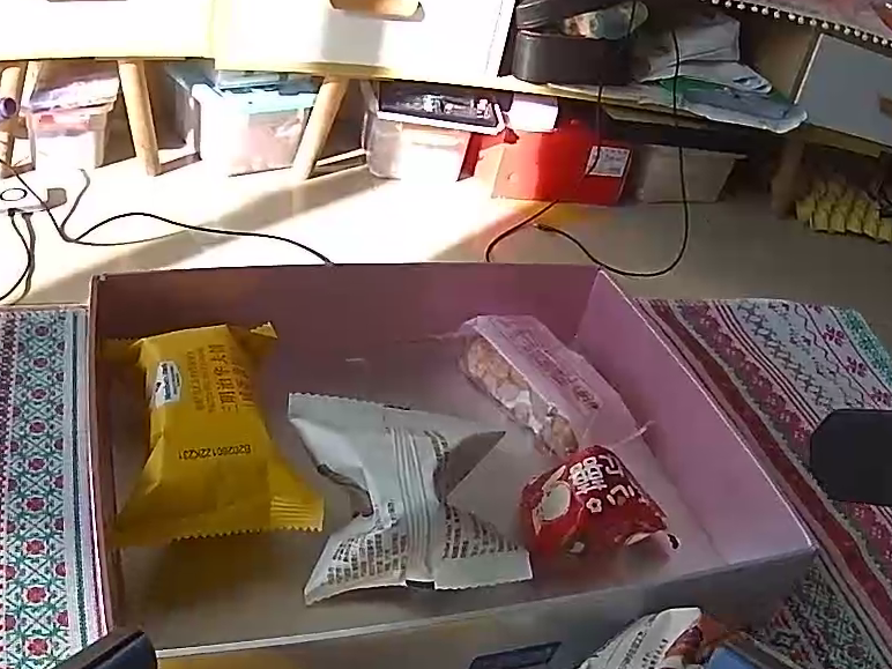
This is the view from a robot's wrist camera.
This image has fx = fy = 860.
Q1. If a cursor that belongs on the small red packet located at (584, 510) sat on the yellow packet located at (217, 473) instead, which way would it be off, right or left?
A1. left

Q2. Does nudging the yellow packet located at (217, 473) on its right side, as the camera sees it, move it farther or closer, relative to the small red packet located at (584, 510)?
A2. farther

